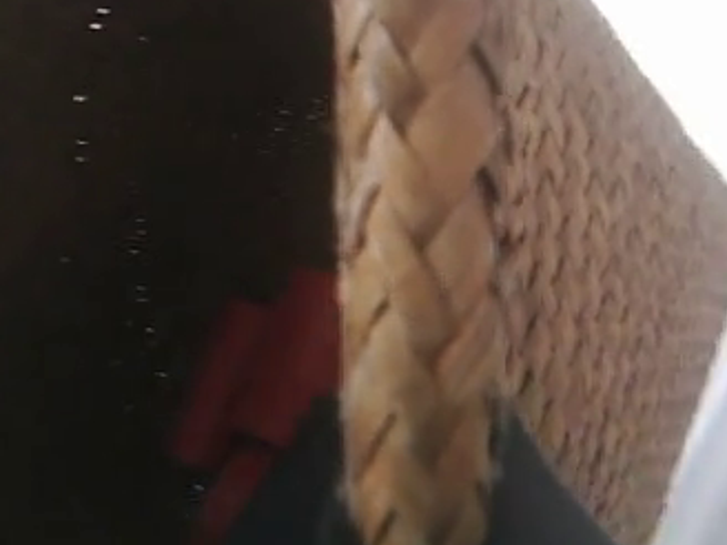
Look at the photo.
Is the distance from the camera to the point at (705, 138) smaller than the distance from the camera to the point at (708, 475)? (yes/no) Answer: No
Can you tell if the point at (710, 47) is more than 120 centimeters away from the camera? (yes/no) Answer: No
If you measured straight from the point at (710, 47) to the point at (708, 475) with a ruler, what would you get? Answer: 21.2 centimeters
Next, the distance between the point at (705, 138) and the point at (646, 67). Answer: 5.2 centimeters
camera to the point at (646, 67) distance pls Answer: 50.5 centimeters
